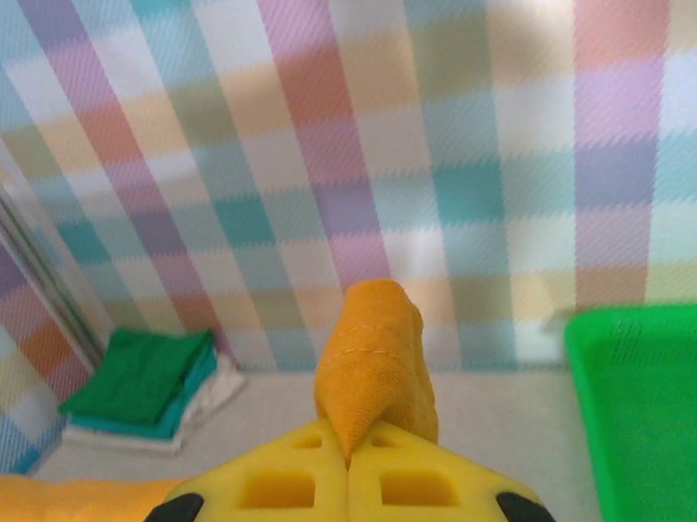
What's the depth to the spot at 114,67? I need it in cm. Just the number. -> 66.3
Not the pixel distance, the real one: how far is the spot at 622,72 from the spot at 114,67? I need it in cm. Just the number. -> 66.1
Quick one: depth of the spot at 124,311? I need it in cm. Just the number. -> 93.5
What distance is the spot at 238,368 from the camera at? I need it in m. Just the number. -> 0.924
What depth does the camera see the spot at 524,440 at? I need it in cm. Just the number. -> 62.7
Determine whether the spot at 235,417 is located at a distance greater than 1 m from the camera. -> No
